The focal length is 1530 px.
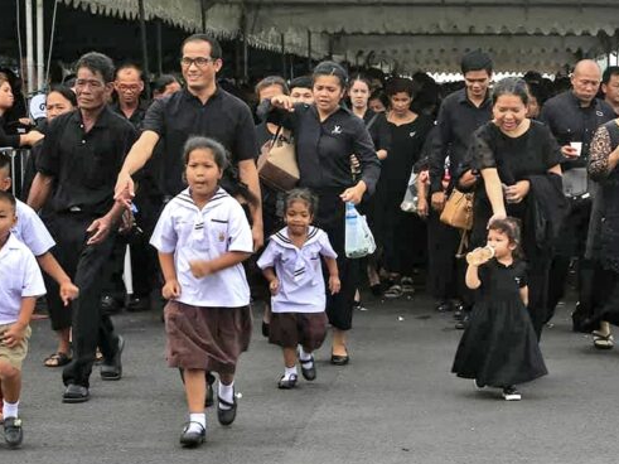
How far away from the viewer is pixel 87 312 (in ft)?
27.8

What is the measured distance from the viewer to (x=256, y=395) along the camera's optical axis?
870 centimetres

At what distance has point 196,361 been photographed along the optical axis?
7340 millimetres

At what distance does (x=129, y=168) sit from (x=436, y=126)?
338 centimetres

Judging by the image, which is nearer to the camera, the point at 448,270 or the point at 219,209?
the point at 219,209

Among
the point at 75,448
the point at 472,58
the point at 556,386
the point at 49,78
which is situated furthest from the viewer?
the point at 49,78

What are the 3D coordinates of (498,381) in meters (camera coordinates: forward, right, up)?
(8.46, 1.05, -0.83)

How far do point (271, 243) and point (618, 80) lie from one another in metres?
4.46

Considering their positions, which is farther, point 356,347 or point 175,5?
point 175,5

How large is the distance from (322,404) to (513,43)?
16594 millimetres

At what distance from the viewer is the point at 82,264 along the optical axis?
27.7 feet

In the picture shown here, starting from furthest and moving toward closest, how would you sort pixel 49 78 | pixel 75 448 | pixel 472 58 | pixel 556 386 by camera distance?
pixel 49 78 > pixel 472 58 > pixel 556 386 > pixel 75 448

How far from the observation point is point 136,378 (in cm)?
926

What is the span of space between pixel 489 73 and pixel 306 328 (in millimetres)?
2737

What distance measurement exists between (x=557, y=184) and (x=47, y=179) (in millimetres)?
3049

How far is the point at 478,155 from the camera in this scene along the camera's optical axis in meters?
9.13

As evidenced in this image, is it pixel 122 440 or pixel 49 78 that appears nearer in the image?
pixel 122 440

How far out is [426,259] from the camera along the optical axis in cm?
1374

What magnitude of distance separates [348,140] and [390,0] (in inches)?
372

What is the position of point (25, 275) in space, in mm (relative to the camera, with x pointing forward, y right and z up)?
(7334, -1346, -206)

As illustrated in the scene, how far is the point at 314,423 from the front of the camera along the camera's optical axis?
25.8ft

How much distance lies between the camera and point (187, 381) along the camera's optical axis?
739 cm

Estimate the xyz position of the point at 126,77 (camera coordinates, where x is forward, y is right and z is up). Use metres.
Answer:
(11.08, -1.32, 1.12)
